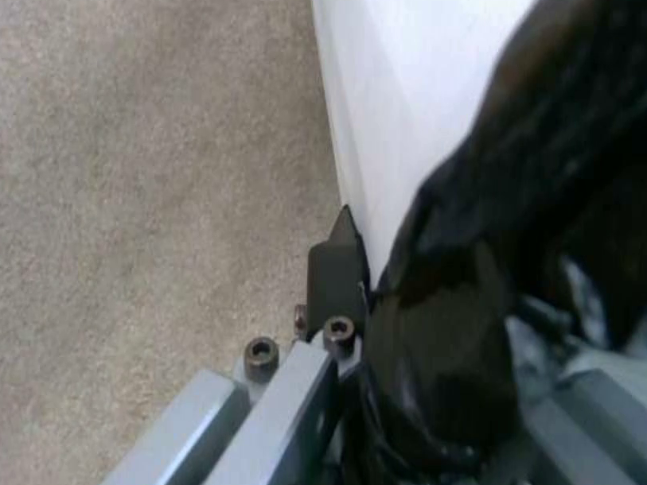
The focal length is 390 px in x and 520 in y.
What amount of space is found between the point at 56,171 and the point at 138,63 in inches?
3.01

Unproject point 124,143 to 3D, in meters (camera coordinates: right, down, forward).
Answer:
(-0.136, -0.051, 0.265)

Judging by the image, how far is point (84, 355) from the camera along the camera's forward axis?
0.848ft

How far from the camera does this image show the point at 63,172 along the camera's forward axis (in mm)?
251

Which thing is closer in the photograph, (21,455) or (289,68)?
(21,455)

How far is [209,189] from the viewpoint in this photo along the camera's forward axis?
0.947ft

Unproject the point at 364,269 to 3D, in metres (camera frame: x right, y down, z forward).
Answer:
(0.013, 0.006, 0.120)

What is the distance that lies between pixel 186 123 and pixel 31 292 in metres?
0.129

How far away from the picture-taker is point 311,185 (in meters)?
0.322

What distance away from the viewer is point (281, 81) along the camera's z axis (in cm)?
31.1

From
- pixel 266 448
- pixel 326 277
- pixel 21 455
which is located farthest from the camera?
pixel 21 455

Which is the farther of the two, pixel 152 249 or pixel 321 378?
pixel 152 249

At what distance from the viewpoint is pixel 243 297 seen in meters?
0.300

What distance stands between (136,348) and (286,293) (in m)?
0.112

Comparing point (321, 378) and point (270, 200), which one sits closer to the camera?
point (321, 378)

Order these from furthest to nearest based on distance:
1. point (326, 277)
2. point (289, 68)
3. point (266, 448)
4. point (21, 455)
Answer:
point (289, 68) > point (21, 455) > point (326, 277) > point (266, 448)

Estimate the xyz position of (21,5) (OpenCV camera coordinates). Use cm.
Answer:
(-19.0, -11.2, 24.2)

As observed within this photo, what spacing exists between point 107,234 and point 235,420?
224 millimetres

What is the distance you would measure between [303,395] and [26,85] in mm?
265

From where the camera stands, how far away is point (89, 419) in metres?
0.260

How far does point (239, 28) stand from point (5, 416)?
0.824 feet

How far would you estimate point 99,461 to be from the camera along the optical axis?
0.865ft

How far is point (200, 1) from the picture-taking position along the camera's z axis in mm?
285
